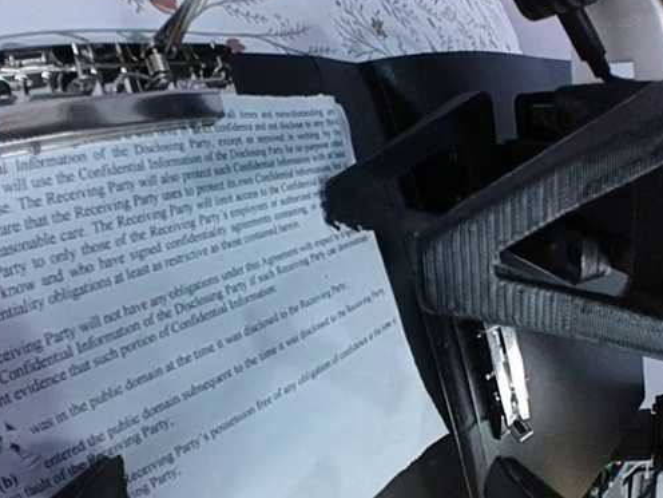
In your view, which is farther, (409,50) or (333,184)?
(409,50)

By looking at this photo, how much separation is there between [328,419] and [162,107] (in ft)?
0.36

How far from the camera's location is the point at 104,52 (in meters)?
0.11

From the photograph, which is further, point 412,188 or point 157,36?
point 412,188

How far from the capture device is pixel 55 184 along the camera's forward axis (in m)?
0.10

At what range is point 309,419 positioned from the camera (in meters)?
0.14

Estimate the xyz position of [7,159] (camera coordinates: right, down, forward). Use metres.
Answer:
(-0.077, -0.022, 0.088)

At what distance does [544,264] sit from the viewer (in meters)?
0.16

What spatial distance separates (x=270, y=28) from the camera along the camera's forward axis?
16.7 centimetres

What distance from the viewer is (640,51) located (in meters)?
0.11

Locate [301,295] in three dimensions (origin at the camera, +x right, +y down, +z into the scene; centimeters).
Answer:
(-1.0, 1.5, 14.8)

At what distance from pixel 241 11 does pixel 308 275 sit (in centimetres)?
10.3

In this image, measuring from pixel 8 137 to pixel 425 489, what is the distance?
0.646ft

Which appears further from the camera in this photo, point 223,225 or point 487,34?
point 487,34

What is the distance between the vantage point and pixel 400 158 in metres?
0.16

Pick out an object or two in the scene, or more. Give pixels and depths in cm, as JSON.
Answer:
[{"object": "silver clip", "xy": [103, 95], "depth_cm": 10.5}, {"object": "printed files", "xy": [149, 331], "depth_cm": 10.8}]

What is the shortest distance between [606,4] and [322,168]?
0.380ft

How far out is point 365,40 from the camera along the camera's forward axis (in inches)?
8.62
